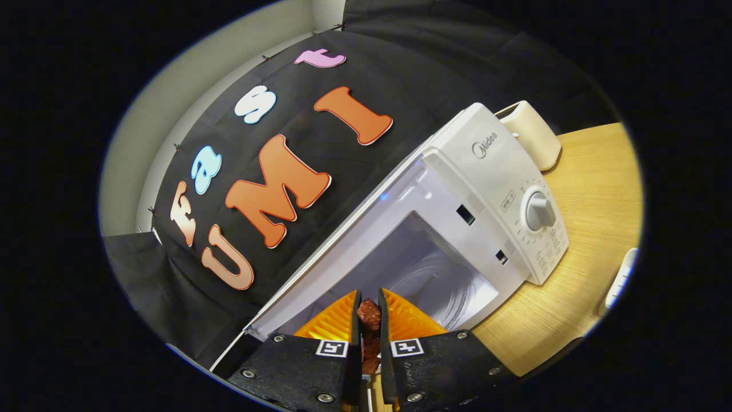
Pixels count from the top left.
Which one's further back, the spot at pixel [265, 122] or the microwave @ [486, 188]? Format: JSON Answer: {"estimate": "spot at pixel [265, 122]"}
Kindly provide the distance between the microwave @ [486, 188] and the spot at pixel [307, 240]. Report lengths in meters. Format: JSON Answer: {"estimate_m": 0.538}
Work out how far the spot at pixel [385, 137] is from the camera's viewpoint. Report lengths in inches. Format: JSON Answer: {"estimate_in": 21.3}
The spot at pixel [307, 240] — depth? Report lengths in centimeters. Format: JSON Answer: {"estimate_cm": 55.5}
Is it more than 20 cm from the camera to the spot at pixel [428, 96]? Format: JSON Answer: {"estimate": true}
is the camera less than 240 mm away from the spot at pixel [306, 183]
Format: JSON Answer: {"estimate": false}
